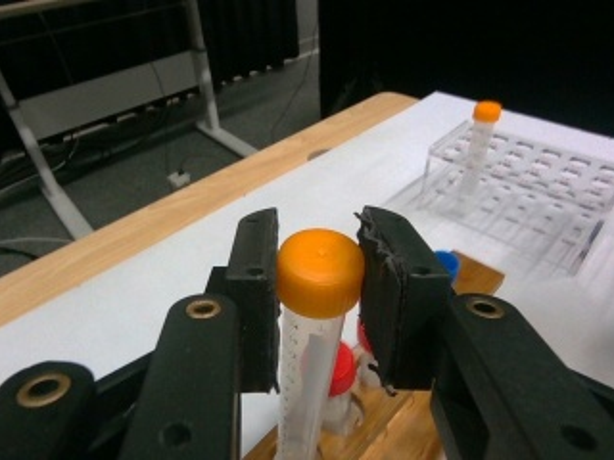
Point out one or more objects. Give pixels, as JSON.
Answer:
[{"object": "clear tube", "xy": [319, 275]}]

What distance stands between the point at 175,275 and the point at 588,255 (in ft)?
1.241

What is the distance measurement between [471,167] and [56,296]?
0.414m

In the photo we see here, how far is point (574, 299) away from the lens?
353mm

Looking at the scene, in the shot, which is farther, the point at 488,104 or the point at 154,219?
the point at 154,219

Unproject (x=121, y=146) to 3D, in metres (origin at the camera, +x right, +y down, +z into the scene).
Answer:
(-0.868, -0.391, 1.896)

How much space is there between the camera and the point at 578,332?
0.328 metres

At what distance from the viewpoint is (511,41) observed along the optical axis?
1.043m

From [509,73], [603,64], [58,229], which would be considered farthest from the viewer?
[58,229]

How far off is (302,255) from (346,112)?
2.113ft

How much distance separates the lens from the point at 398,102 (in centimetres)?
71.7

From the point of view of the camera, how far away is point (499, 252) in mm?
399

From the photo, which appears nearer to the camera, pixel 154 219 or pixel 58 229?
pixel 154 219

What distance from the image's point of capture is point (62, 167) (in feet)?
5.740

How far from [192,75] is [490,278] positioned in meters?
1.777

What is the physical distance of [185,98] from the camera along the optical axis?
2.276 metres

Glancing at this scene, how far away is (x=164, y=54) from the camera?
6.665ft

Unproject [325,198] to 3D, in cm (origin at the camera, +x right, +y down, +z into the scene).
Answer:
(2.0, -3.6, 47.6)
